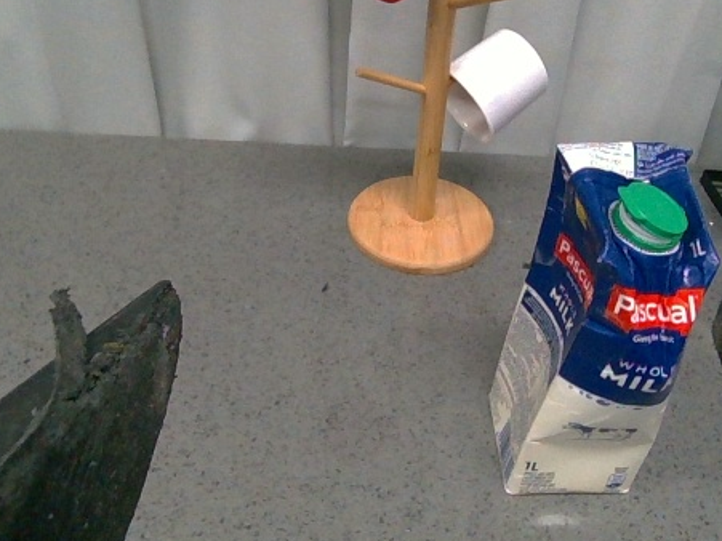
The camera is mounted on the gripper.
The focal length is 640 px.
The milk @ [607, 348]: nearer than 0.13 metres to the end effector's fingertips?
(1) No (2) Yes
Answer: (1)
